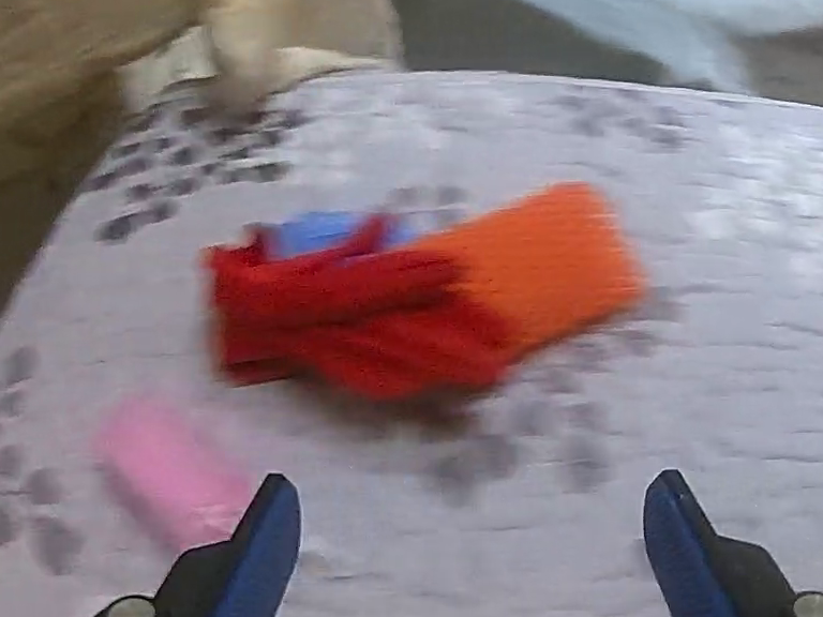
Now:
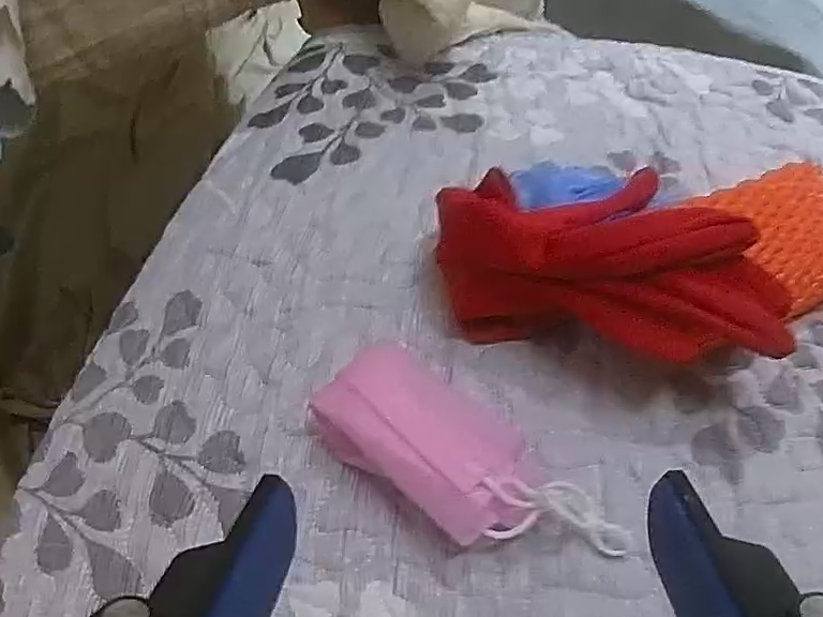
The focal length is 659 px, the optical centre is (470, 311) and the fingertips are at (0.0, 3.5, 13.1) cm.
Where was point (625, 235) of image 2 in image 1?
[339, 281]
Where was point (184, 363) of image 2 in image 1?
[18, 411]
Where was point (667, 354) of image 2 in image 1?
[377, 391]
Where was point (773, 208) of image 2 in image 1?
[532, 234]
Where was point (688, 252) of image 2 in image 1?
[395, 293]
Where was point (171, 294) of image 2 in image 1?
[13, 350]
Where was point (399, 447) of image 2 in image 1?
[148, 482]
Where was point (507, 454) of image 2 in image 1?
[226, 487]
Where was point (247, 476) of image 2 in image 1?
[61, 505]
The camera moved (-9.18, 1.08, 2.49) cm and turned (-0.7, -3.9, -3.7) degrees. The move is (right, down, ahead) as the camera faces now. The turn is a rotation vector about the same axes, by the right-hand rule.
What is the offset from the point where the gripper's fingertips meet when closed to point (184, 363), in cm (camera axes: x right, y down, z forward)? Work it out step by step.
In image 1: (18, 411)
Lens distortion: too large to triangulate
Depth by eye: about 27.0 cm
Right of the camera: about -12.6 cm
Down from the camera: about 2.3 cm
From the fingertips = (right, down, depth) - fingertips = (-12.6, 2.3, 27.0) - (0.0, 3.5, 13.1) = (-12.6, -1.2, 13.9) cm
Would closing now pinch that exact spot? no
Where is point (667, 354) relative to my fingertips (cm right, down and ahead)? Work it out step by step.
In image 1: (377, 391)
Lens distortion: small
With the camera's turn undone = (377, 391) rotated by (0.7, 3.9, 3.7) degrees = (418, 378)
Disparity in x = 418 - 667 = -249 px
Pixels from centre = 418 - 470 = -52 px
Depth = (focal length * move right - pixels from centre * move ahead) / disparity = (659 * (-9.18) - (-52) * 2.49) / (-249) = (-6049.62 - (-129.48)) / (-249) = -5920.14 / (-249) = 23.8 cm
Right of the camera: about 7.3 cm
Down from the camera: about 1.6 cm
From the fingertips = (right, down, depth) - fingertips = (7.3, 1.6, 23.8) - (0.0, 3.5, 13.1) = (7.3, -1.9, 10.7) cm
Would closing now pinch that exact spot? no
